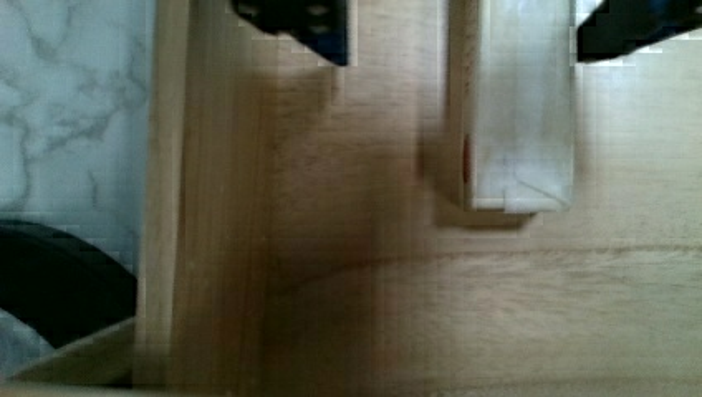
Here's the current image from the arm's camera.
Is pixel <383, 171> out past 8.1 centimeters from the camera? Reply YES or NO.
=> YES
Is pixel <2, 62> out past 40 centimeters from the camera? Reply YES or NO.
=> NO
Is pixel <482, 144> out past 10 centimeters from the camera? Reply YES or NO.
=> YES
